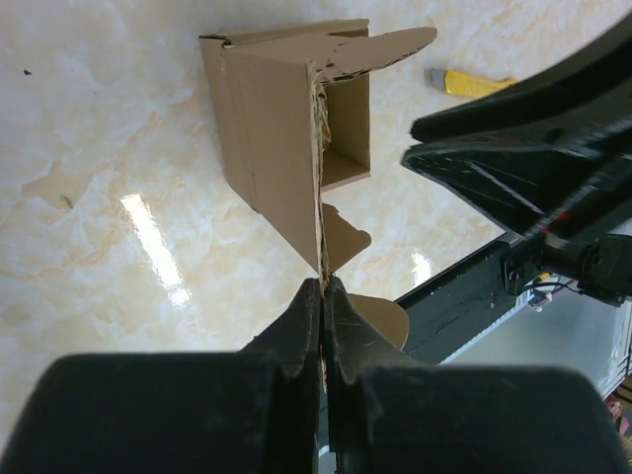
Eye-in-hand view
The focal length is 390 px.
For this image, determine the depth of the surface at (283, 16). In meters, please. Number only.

0.302

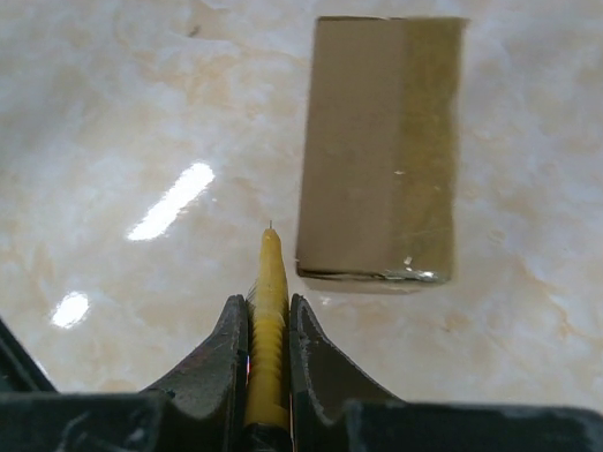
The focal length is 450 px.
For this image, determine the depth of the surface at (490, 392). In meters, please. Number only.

0.257

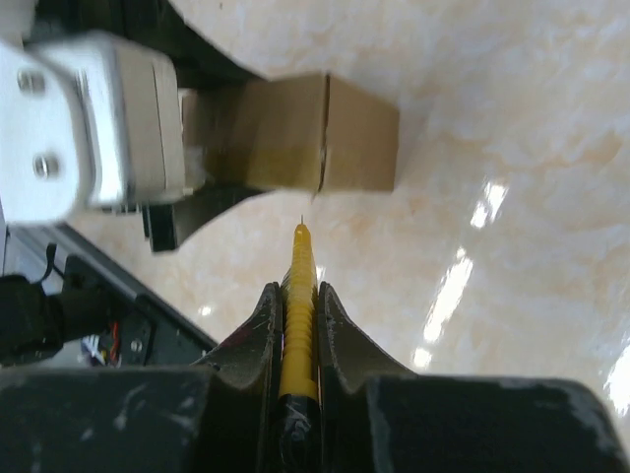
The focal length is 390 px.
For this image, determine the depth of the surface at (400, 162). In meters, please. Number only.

0.282

